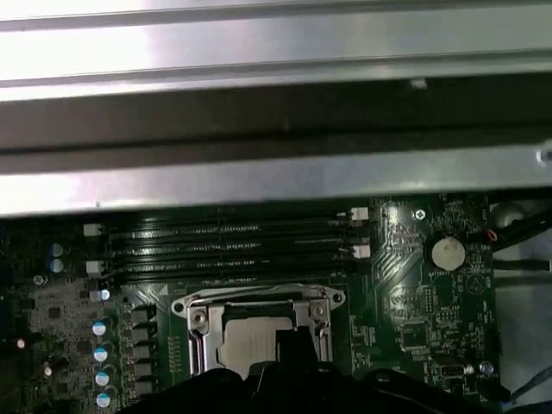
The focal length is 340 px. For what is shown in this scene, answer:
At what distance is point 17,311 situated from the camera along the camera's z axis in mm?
201

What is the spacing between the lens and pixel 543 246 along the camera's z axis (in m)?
0.22

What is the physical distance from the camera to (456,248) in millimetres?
199

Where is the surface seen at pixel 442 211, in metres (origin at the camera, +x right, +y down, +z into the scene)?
(0.101, 0.001, 0.205)

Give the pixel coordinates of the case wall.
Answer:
(276, 172)

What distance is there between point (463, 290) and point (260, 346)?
126 millimetres

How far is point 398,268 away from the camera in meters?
0.20

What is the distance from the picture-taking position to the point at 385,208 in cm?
20.5

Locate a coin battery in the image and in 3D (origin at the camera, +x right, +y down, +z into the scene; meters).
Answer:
(447,252), at (0.101, 0.024, 0.199)

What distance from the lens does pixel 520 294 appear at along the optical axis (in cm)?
21.9

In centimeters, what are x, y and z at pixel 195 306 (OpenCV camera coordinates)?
(-4.6, 5.6, 19.8)

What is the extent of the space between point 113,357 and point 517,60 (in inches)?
12.65

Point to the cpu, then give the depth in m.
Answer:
(245, 347), 0.195 m

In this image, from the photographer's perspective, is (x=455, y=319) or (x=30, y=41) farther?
(x=30, y=41)

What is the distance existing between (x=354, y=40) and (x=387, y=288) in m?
0.17

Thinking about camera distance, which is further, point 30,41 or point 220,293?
point 30,41

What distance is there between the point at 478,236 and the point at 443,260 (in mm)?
28

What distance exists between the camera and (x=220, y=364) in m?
0.20

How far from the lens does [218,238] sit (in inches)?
7.94
